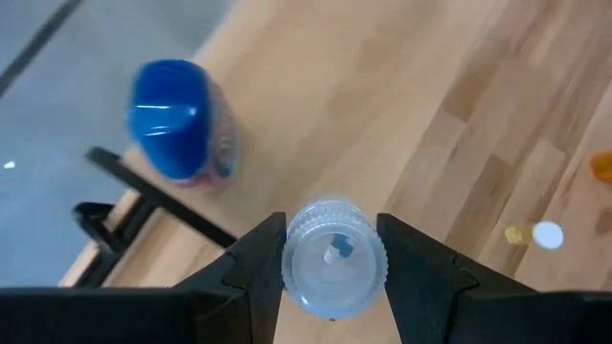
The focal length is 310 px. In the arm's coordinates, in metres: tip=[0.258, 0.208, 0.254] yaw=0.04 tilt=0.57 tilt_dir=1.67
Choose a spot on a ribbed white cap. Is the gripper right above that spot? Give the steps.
Ribbed white cap: at (333, 258)
Spot straight below the gripper: (336, 228)
Gap right in the image: about -0.001 m
Gap up in the image: about -0.010 m
Image right, in the arm's axes = (cos(yaw), sin(yaw)) = (cos(0.04), sin(0.04)) = (0.999, 0.040)
Image up, in the arm's axes = (-sin(yaw), cos(yaw)) = (-0.040, 0.999)
Move = gap right * image right + gap up * image up = -0.001 * (0.999, 0.040) + (-0.010) * (-0.040, 0.999) = (-0.001, -0.010) m
Goal = tip + move = (0.258, 0.208) + (-0.001, -0.010) = (0.257, 0.198) m
Distance to move = sqrt((-0.001)^2 + (-0.010)^2) = 0.010 m
Lined up (within 0.02 m)? 0.010 < 0.02, so yes
